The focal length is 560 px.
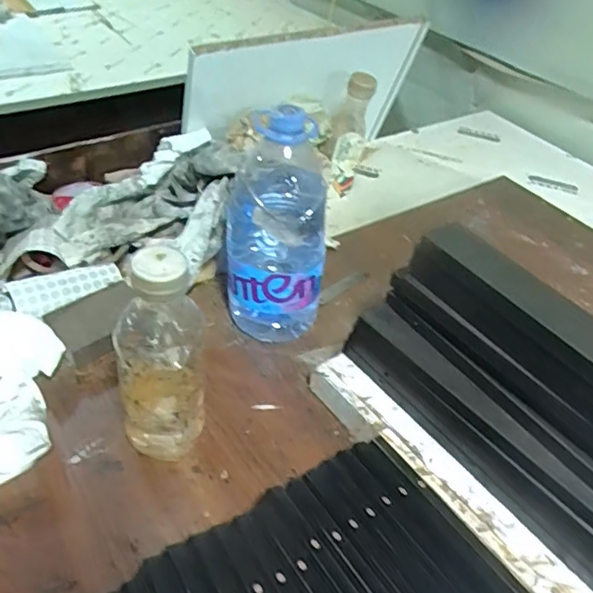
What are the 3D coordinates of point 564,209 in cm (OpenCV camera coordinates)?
(42.1, -13.7, 87.6)

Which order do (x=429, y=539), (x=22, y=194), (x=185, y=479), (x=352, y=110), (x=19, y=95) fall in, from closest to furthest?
(x=429, y=539), (x=185, y=479), (x=22, y=194), (x=352, y=110), (x=19, y=95)

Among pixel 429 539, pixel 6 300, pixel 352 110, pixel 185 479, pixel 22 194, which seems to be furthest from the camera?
pixel 352 110

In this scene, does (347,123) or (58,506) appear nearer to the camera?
(58,506)

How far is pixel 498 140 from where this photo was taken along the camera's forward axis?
1.038m

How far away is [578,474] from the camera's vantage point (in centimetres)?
39.7

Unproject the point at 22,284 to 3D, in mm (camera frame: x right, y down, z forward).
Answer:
(-290, -13, 589)

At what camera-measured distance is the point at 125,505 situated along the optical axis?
47.3 cm

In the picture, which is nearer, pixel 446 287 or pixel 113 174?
pixel 446 287

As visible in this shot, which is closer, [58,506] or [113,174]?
[58,506]

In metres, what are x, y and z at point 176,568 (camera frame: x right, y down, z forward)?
(-0.087, 0.196, 0.401)

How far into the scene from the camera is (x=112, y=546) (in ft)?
1.465

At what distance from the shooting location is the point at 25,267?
0.659m

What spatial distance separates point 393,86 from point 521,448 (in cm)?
63.0

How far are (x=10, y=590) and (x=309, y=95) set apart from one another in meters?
0.665

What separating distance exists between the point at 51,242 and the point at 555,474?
1.831 feet

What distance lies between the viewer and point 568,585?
0.412 metres

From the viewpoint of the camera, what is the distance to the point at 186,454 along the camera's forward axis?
1.660ft

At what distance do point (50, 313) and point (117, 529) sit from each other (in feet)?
0.823

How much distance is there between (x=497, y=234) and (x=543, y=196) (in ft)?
0.501

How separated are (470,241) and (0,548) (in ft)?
1.430

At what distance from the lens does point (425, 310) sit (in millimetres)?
482

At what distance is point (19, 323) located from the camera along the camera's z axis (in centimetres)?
55.6
